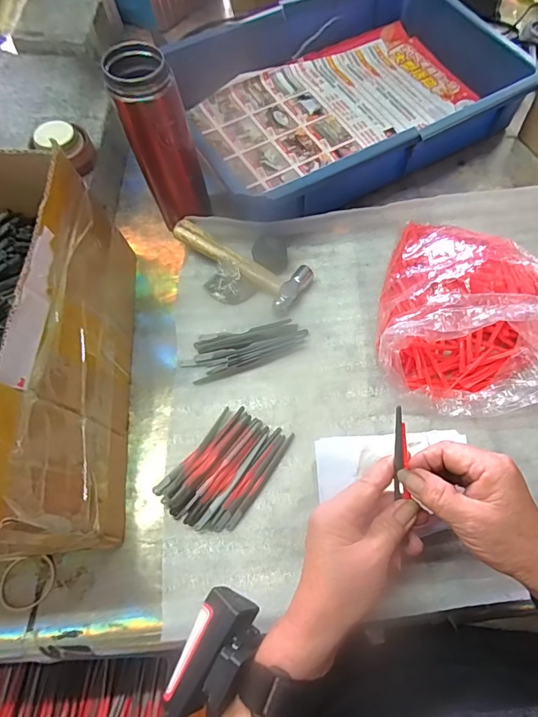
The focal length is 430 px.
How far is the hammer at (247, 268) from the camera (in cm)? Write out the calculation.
Edge pixels: (183, 219), (298, 302)
Physical size parallel to the image plane ≈ 15.8 cm
Size in the image = sqrt((298 - 183)^2 + (302 - 219)^2) = 142 px
Depth = focal length * physical size / size in the image = 430 * 15.8 / 142 = 47.8 cm
